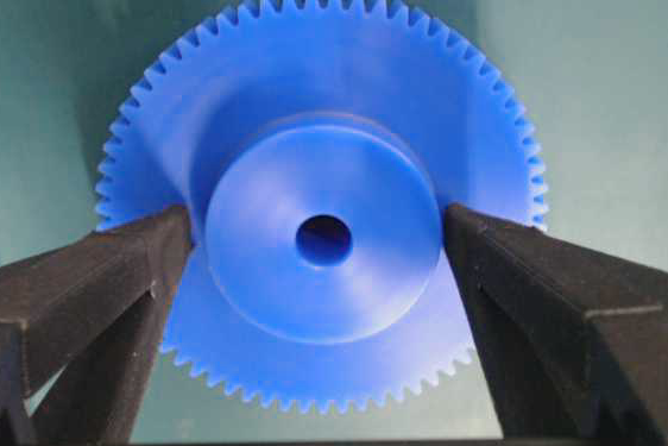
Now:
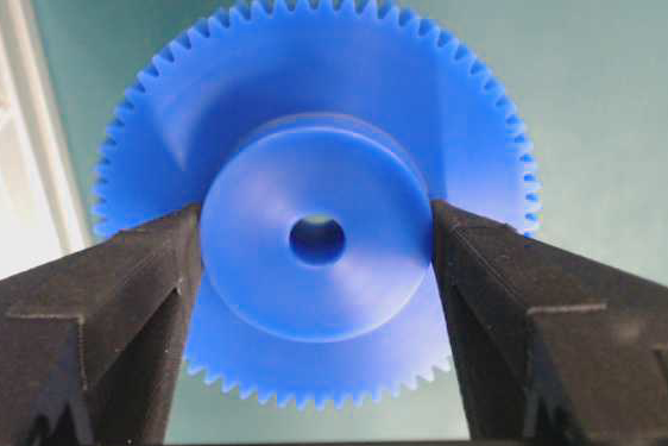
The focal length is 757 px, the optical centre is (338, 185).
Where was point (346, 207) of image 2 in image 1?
moved
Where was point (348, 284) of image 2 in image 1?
moved
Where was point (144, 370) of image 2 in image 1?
on the gripper
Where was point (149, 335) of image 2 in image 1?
on the gripper
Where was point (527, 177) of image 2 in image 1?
moved
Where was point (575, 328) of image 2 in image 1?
on the gripper
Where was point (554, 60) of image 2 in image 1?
[647, 166]
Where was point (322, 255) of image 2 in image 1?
moved
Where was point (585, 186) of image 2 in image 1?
out of view
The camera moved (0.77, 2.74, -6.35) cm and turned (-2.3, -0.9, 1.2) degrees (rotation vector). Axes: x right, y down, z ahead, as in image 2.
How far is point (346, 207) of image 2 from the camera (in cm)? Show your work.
In image 1: it moved, so can't triangulate
Depth ≈ 15.3 cm
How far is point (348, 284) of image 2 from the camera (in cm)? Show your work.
In image 1: it moved, so can't triangulate
Depth ≈ 15.9 cm
